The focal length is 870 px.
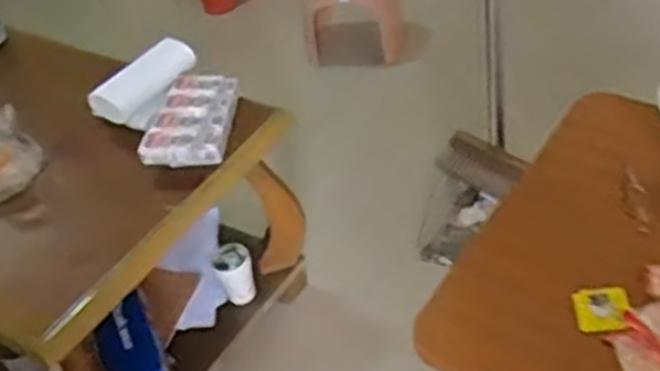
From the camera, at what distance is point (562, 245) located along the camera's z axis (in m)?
1.15

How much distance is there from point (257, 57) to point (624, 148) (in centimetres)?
130.6

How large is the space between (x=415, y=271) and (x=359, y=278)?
0.386ft

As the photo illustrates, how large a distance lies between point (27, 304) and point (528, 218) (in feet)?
2.39

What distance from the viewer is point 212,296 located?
5.617 feet

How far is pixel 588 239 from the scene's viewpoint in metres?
1.15

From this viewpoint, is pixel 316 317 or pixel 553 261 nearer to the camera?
pixel 553 261

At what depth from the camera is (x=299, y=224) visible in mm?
1722

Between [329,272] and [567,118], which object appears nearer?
[567,118]

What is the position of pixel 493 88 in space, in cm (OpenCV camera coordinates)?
(32.6, -19.2, 169.7)

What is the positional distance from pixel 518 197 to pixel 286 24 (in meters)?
1.24

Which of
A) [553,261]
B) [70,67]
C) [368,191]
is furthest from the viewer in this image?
[368,191]

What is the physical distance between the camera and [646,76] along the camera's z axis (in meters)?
2.01

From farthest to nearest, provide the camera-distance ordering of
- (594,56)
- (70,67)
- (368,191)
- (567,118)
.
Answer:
(594,56) → (368,191) → (70,67) → (567,118)

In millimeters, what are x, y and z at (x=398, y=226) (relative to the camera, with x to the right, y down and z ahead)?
(144, 86, 1801)

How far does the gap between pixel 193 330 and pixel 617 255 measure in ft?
2.81

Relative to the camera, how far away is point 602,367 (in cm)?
98.9

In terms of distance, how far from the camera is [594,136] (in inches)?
48.38

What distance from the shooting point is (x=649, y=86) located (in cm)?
203.1

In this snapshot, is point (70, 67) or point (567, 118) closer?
point (567, 118)

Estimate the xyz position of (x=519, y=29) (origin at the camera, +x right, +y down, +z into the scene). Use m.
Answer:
(0.449, -0.371, 2.011)

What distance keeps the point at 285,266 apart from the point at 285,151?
0.23 metres

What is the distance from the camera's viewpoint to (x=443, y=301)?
1.08 meters
